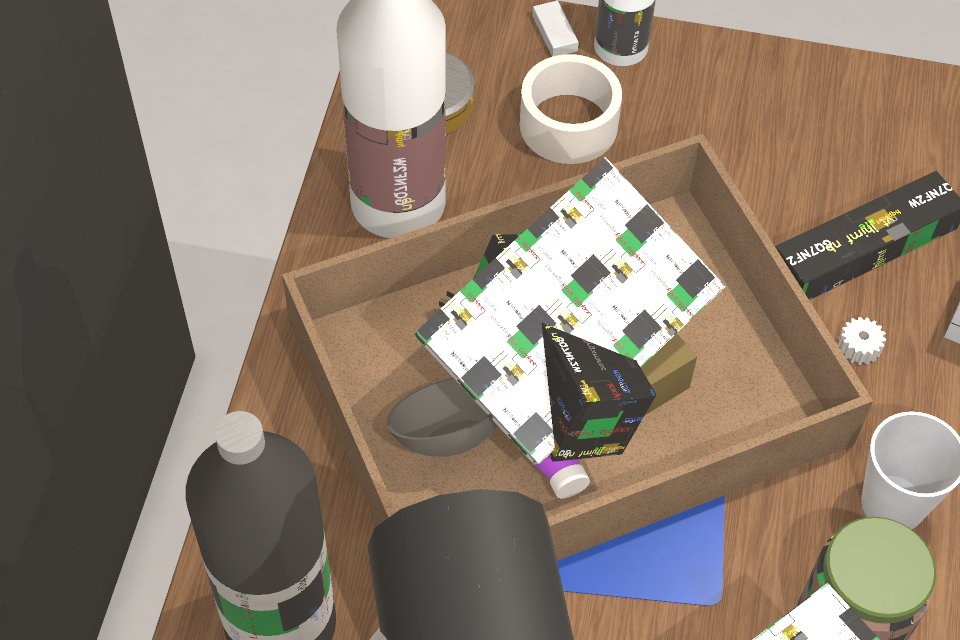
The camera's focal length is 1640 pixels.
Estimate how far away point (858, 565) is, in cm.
118.6
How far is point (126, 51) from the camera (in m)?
2.787
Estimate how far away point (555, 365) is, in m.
1.289
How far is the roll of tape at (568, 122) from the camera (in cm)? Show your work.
Physical size ≈ 10.5 cm
Edge pixels: (564, 163), (576, 55)
Size in pixels = √((576 - 564)² + (163 - 55)²) = 109 px
Depth = focal length · physical size / size in pixels = 1640 · 10.5 / 109 = 158.0 cm
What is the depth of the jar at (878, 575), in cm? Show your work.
Physical size ≈ 8.4 cm
Edge pixels: (820, 552), (932, 598)
Size in pixels = √((932 - 820)² + (598 - 552)²) = 121 px
Depth = focal length · physical size / size in pixels = 1640 · 8.4 / 121 = 113.9 cm
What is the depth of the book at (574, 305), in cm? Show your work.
Physical size ≈ 21.1 cm
Edge pixels: (474, 400), (665, 222)
Size in pixels = √((665 - 474)² + (400 - 222)²) = 261 px
Depth = focal length · physical size / size in pixels = 1640 · 21.1 / 261 = 132.6 cm
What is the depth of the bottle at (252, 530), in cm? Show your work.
Physical size ≈ 8.4 cm
Edge pixels: (197, 538), (321, 520)
Size in pixels = √((321 - 197)² + (538 - 520)²) = 125 px
Depth = focal length · physical size / size in pixels = 1640 · 8.4 / 125 = 110.2 cm
